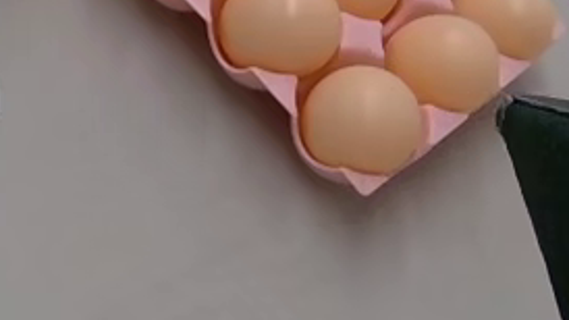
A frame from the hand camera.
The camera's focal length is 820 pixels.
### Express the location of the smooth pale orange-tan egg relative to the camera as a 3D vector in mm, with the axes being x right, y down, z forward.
(54, 22, 265)

